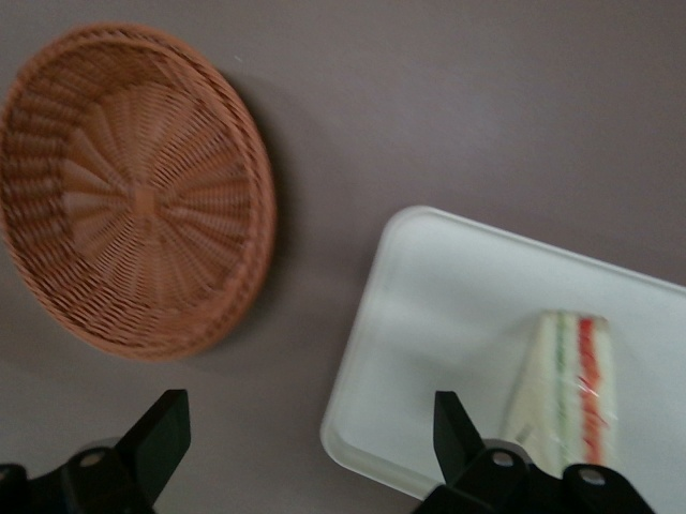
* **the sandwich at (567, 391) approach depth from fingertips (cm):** 13
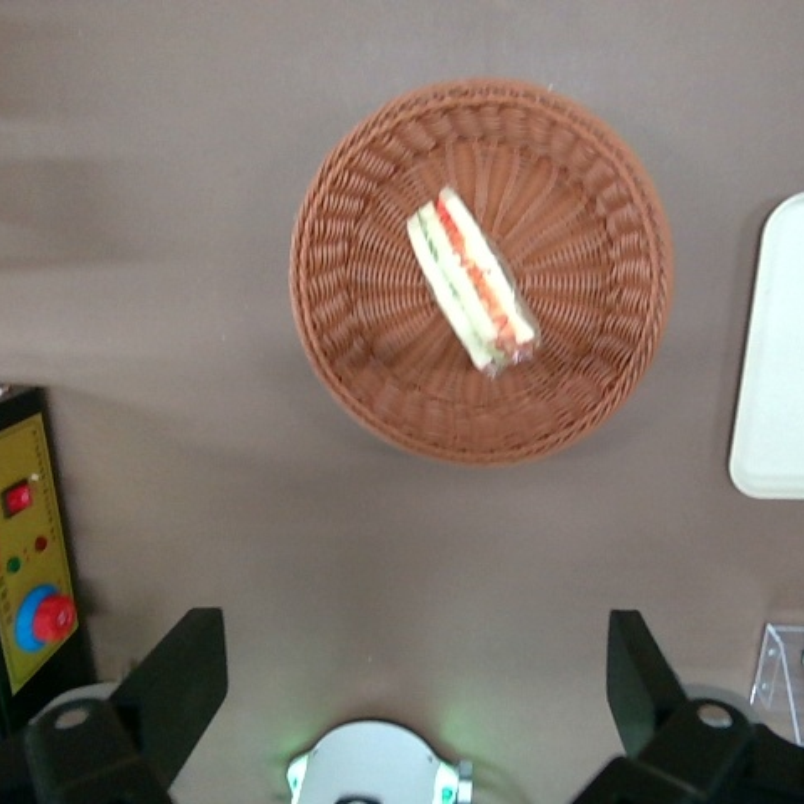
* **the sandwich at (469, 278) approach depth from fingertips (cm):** 31
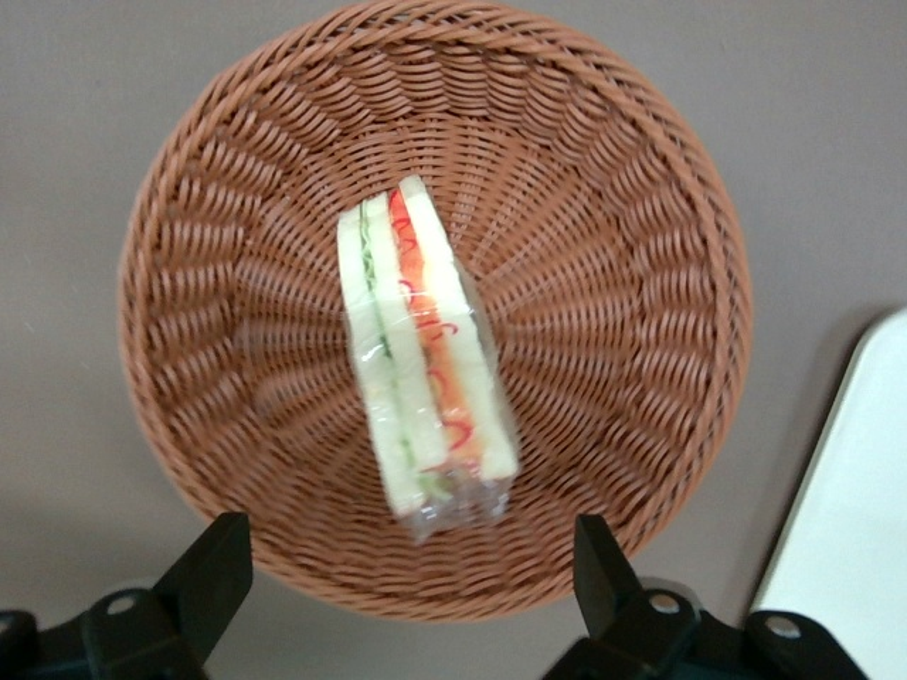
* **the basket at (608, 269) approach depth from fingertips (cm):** 13
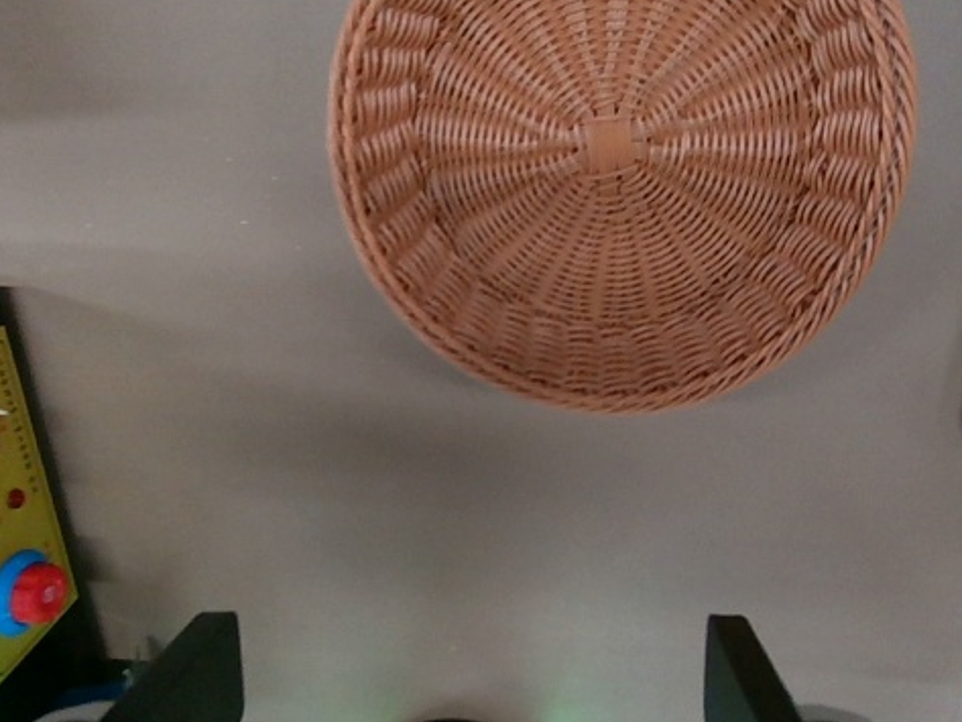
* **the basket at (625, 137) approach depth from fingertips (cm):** 29
